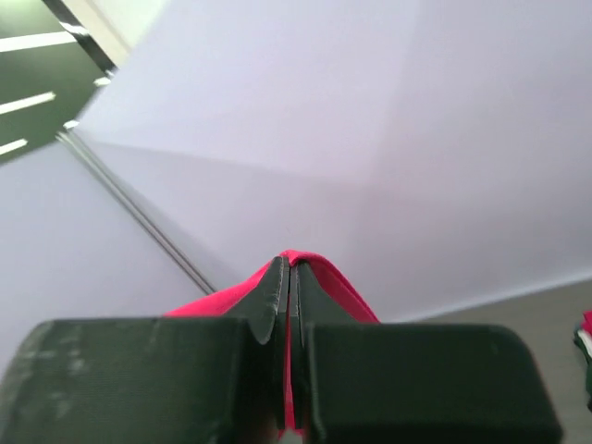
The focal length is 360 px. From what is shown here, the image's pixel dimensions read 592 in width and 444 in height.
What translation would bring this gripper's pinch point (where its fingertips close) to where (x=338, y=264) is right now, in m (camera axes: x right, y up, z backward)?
(0.108, -0.092, -0.788)

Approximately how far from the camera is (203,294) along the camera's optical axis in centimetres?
115.0

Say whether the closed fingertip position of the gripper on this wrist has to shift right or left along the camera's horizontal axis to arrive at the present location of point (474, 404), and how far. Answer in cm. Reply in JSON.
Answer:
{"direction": "right", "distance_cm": 1.8}

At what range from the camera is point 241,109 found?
78.4 centimetres

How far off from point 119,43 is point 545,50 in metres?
1.034

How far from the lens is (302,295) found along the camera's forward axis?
3.89 inches

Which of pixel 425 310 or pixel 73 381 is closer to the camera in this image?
pixel 73 381

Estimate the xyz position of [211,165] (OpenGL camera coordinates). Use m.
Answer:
(-0.213, 0.140, -0.896)

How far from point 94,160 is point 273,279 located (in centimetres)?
106.8

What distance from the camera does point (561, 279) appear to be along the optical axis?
75.2 centimetres

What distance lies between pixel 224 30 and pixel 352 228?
50.2 centimetres

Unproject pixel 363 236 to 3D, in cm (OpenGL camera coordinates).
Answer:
(15.6, -3.5, -86.3)

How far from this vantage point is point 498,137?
0.648m

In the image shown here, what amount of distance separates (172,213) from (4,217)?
0.381m

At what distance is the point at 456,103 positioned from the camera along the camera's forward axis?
2.098 feet

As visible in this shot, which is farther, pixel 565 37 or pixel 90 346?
pixel 565 37

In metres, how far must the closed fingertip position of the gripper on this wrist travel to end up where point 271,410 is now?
0.081

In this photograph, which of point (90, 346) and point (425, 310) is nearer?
point (90, 346)

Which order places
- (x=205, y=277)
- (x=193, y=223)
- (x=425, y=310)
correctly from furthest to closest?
(x=205, y=277)
(x=193, y=223)
(x=425, y=310)

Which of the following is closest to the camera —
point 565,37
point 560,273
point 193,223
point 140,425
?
point 140,425

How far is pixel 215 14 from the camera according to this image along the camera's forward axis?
27.07 inches

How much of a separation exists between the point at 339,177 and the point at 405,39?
29.8 cm

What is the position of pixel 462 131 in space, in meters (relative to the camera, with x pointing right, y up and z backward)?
(0.304, 0.165, -0.662)

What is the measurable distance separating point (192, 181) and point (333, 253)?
1.344 ft

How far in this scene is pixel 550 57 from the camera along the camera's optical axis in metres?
0.560

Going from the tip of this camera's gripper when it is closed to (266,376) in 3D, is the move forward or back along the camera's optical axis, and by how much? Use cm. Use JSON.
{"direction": "back", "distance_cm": 9.6}

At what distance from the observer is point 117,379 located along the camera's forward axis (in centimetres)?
3.1
